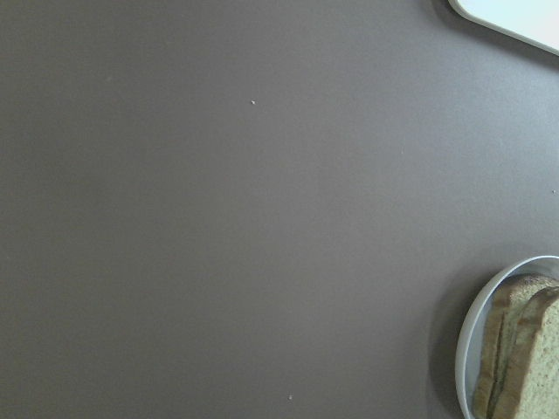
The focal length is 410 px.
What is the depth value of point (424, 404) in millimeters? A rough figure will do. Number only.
371
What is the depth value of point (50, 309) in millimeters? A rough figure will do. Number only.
257
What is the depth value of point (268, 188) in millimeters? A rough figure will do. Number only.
308
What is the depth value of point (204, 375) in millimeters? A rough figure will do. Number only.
295
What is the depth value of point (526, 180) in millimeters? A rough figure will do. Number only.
410
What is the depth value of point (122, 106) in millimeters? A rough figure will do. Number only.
269
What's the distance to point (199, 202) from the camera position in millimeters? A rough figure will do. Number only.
290
